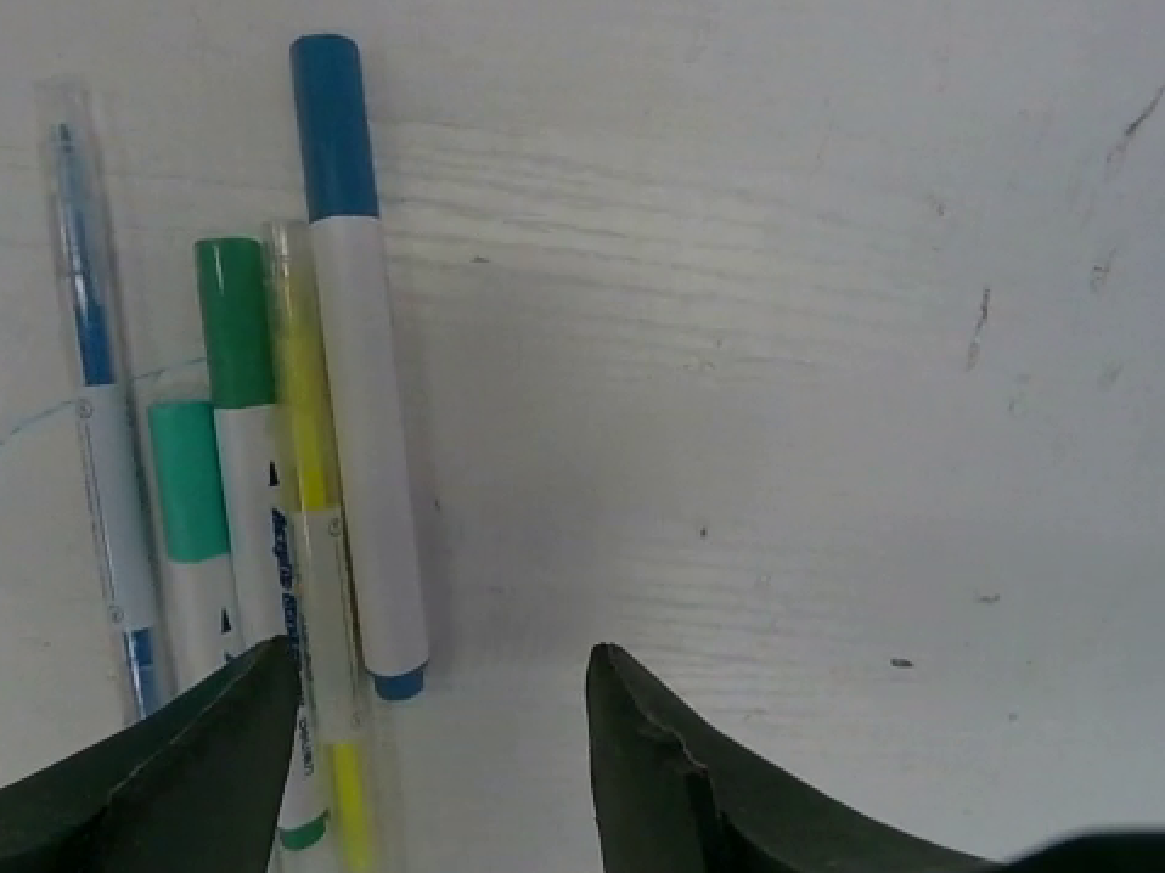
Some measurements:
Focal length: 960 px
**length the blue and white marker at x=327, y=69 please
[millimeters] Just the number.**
123

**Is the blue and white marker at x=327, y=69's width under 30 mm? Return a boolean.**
True

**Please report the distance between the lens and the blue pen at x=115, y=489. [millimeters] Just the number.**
184

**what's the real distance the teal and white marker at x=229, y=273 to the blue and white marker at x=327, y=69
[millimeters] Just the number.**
39

